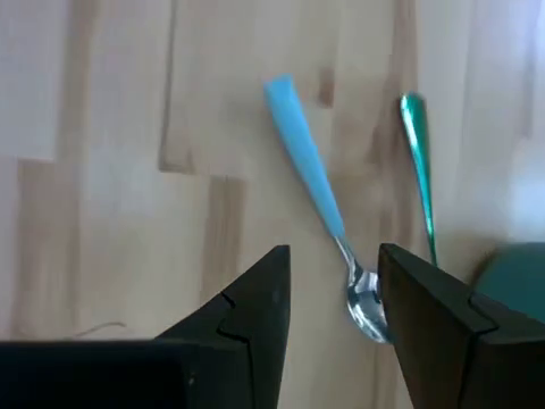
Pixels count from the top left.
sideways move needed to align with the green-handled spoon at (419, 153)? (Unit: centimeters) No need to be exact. That's 6 cm right.
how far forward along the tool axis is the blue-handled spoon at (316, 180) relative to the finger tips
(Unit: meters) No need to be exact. 0.10 m in the pointing direction.
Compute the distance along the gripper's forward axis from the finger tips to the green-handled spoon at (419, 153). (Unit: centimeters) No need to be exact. It's 12 cm.
